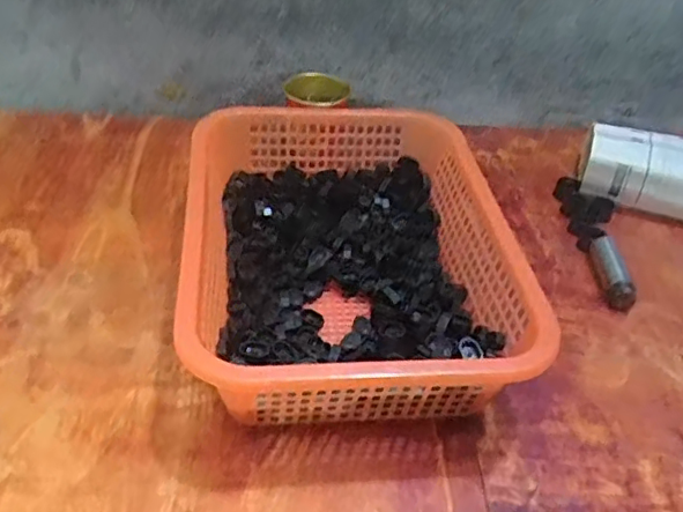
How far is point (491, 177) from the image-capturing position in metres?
0.724

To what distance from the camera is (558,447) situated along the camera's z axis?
0.480 m

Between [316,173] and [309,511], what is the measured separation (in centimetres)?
34.6

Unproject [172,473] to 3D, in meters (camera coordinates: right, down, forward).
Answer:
(-0.112, 0.143, 0.438)

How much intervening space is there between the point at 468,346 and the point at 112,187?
392 millimetres

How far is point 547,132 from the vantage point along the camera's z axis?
77.9cm

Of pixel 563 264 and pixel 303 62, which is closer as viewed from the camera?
pixel 563 264

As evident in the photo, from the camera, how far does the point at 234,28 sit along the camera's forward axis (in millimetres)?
726

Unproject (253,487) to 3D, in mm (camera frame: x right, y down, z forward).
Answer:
(-57, 151, 433)

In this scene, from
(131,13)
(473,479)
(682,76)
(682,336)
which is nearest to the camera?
(473,479)

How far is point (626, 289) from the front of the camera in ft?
1.931

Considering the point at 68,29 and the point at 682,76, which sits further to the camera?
the point at 682,76

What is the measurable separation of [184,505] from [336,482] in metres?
0.100

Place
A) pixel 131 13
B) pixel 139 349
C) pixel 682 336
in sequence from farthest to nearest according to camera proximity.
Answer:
pixel 131 13 > pixel 682 336 > pixel 139 349

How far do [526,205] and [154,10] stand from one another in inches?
17.70

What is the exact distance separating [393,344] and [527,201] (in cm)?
26.8

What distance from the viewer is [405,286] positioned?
0.560 m

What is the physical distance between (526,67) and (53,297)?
549mm

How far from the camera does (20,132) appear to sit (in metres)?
0.728

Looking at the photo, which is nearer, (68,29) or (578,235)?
(578,235)

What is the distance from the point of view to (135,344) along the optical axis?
0.516 metres

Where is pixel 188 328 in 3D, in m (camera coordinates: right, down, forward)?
(-0.096, 0.046, 0.418)

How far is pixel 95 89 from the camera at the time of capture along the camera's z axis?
0.773 m
